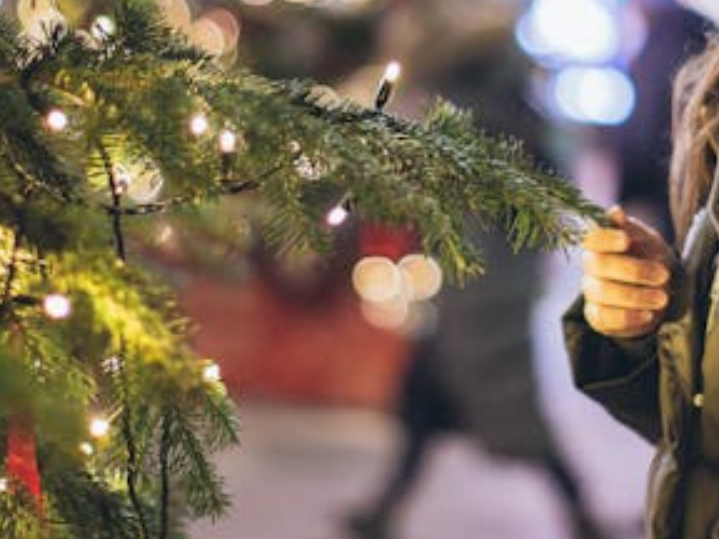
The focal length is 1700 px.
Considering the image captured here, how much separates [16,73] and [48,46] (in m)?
0.05

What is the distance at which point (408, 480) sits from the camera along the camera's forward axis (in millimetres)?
6679

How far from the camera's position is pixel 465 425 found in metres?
6.61

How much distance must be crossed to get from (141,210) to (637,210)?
728cm

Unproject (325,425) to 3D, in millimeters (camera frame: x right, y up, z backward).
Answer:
(-165, -780, -8649)

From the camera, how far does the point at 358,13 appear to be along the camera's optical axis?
32.3ft

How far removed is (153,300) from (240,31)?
28.8ft

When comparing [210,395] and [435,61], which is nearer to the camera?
[210,395]

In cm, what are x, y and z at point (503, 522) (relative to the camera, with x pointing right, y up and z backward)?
(59, -104, -705)

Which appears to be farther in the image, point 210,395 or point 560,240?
point 560,240

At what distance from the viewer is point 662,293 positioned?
1.96 m

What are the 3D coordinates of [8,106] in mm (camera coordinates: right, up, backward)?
(-281, 132, -1387)

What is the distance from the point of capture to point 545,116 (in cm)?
639

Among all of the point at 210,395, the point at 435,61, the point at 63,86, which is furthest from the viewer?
the point at 435,61

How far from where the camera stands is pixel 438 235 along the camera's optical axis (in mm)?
1407

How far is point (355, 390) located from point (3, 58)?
7.63 meters

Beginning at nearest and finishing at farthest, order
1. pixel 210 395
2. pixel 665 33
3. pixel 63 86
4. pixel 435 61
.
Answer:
pixel 210 395 < pixel 63 86 < pixel 435 61 < pixel 665 33

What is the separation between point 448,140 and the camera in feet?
4.91

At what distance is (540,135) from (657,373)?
13.7 ft

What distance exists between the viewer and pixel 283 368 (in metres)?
9.13

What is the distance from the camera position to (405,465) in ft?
22.0

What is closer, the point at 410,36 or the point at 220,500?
the point at 220,500

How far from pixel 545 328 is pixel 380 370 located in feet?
8.98
